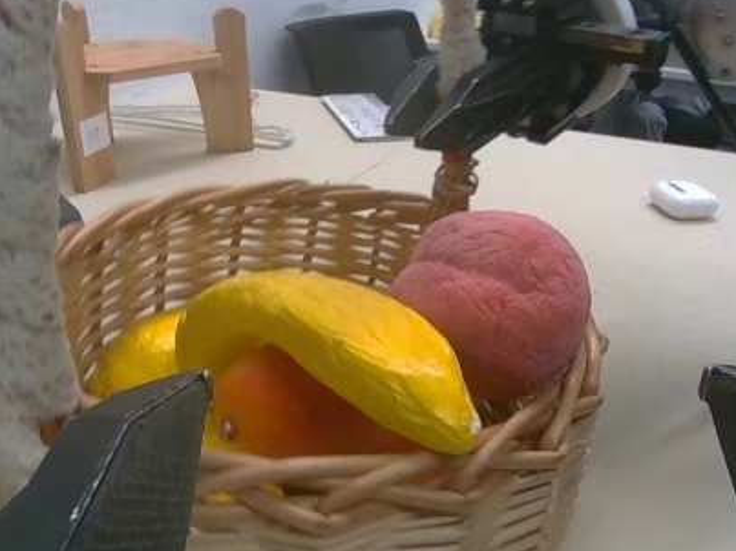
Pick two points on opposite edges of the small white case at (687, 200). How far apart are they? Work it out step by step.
Actual size ~ 4.8 cm
Opposite edges: (652, 200), (716, 200)
Size in the image = 716 - 652 = 64 px
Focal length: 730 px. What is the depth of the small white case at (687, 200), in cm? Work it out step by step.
Distance = focal length * actual size / size in the image = 730 * 4.8 / 64 = 54.8 cm
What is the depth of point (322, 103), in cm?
85.3
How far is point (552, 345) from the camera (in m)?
0.20
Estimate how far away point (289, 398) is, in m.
0.20
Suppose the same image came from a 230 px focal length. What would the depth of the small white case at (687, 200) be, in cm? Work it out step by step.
Distance = focal length * actual size / size in the image = 230 * 4.8 / 64 = 17.2 cm
